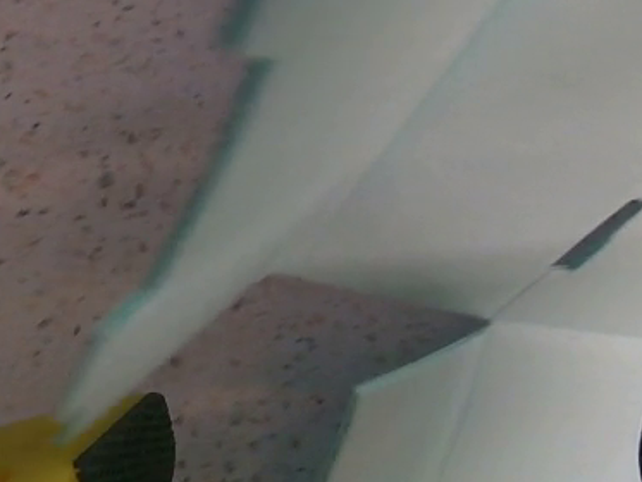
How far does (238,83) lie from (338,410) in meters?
0.103

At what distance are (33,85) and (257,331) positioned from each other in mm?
96

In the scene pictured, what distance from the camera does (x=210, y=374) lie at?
0.601 ft

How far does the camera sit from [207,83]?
210 millimetres

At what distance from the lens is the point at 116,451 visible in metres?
0.083

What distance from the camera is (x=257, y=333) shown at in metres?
0.189

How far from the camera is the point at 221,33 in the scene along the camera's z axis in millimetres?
216

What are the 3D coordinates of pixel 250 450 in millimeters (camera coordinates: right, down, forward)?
(-18, 53, 179)

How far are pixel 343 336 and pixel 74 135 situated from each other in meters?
0.095

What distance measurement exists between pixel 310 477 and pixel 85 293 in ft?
0.248

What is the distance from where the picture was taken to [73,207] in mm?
190

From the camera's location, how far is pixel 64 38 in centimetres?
20.6

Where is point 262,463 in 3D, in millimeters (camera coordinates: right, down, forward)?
(-14, 57, 179)

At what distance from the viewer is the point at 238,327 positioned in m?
0.188

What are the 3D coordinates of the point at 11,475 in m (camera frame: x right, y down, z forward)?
(-0.032, 0.024, 0.076)

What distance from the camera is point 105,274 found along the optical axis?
18.6cm

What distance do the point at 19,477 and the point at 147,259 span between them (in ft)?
0.386
